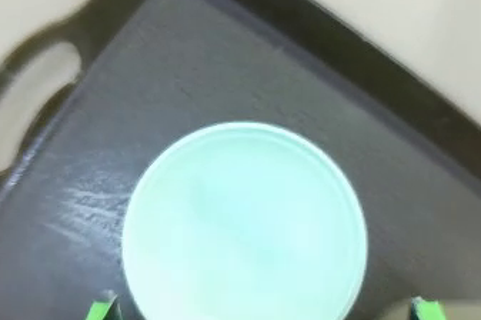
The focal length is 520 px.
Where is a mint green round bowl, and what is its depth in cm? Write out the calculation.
Location: (246, 240)
Endpoints: (123, 246), (366, 246)
Apparent size = 366 - 123 = 243 px
Actual size ≈ 11.1 cm
Distance from the camera = focal length * actual size / apparent size = 520 * 11.1 / 243 = 23.8 cm
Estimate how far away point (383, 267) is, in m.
0.298
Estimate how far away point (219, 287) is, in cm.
23.8
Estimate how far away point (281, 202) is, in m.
0.257
